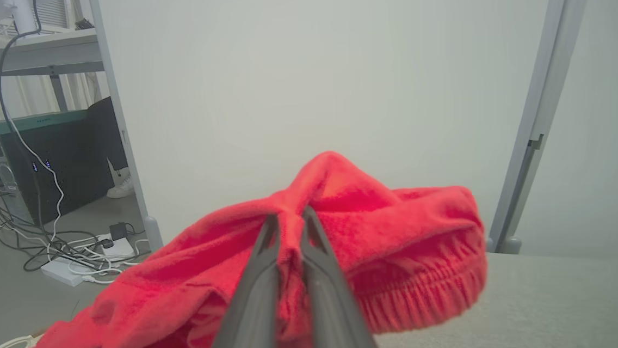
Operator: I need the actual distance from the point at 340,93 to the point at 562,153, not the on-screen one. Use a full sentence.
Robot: Measured point to point, the point at 340,93 and the point at 562,153 are 52.1 centimeters apart.
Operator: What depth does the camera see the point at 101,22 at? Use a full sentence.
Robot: Seen from the camera, the point at 101,22 lies at a depth of 63.6 centimeters.
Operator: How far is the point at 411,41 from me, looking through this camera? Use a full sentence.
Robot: From the viewpoint of this photo, the point at 411,41 is 57.9 centimeters away.
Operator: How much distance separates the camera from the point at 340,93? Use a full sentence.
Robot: The point at 340,93 is at a depth of 63.0 centimeters.
